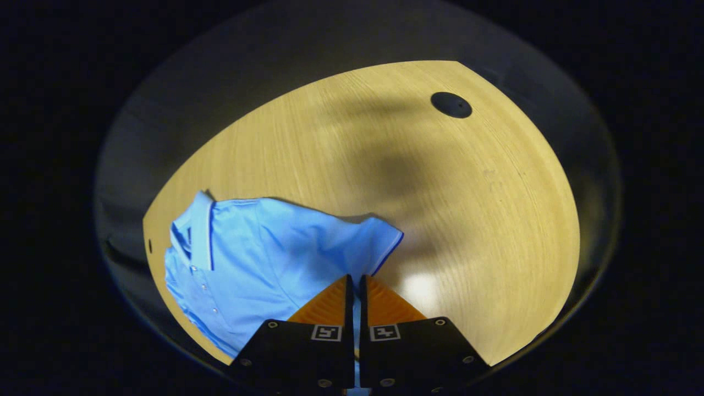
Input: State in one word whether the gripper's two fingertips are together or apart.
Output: Together
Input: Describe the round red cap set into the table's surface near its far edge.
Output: The round cap in the table's surface is black, not red.
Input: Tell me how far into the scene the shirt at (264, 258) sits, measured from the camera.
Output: 5.9 inches
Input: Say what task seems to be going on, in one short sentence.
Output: The gripper seems to be handling a blue polo shirt on a table, perhaps to fold or straighten it.
